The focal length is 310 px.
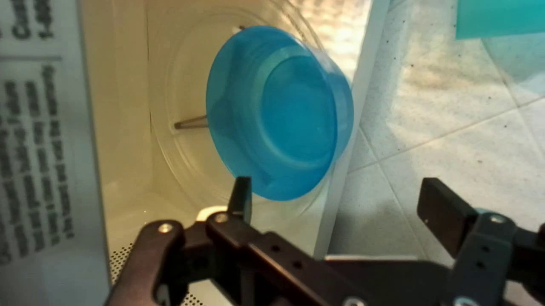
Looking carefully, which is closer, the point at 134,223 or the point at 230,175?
the point at 230,175

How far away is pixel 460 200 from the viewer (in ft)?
0.427

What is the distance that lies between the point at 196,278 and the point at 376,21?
20.2cm

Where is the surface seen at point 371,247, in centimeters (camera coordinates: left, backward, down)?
(-9.6, -31.1, 9.3)

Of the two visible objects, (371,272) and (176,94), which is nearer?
(371,272)

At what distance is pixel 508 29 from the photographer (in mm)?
165

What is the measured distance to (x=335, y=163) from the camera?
25.9cm

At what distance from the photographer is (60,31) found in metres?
0.074

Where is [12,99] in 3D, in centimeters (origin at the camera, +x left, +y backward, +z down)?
(6.0, -7.1, -1.2)

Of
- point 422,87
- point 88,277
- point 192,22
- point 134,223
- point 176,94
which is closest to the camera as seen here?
point 88,277

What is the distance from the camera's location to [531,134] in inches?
8.46

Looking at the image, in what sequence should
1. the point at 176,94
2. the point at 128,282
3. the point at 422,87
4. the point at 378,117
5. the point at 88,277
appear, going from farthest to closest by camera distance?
the point at 176,94 → the point at 378,117 → the point at 422,87 → the point at 88,277 → the point at 128,282

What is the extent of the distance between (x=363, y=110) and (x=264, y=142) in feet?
0.309

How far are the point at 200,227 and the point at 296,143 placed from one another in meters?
0.166

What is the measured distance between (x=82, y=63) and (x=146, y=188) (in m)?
0.370

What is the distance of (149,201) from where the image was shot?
41.8cm

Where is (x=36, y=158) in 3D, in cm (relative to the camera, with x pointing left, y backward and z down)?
(6.0, -7.9, 0.1)

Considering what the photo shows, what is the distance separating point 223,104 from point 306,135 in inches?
3.16

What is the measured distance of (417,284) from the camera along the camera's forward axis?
3.35 inches

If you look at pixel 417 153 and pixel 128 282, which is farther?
pixel 417 153

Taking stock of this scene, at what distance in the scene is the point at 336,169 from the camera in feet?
0.867

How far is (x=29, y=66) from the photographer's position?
2.82 inches

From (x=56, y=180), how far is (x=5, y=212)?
1.3 cm
